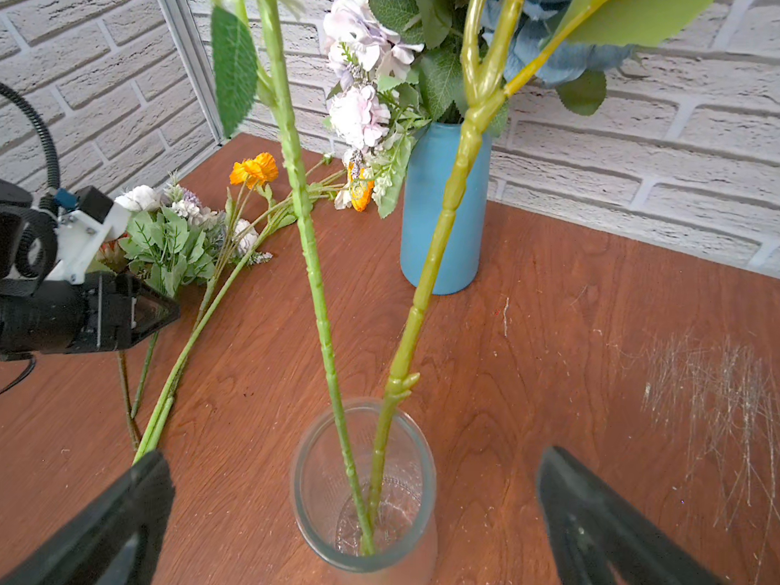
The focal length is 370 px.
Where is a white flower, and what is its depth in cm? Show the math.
Pixel: (358, 114)
Opposite edges: (344, 92), (376, 144)
Size in pixels = sqrt((376 - 344)^2 + (144 - 92)^2) = 61 px
True size: about 4.3 cm
Distance from the camera = focal length * true size / size in pixels = 370 * 4.3 / 61 = 26.1 cm
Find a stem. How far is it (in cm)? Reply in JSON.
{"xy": [141, 387], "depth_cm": 43.3}
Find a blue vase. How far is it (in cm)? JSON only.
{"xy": [431, 160], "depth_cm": 34.1}
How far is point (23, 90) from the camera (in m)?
0.540
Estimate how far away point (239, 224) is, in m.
0.544
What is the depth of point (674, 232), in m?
0.486
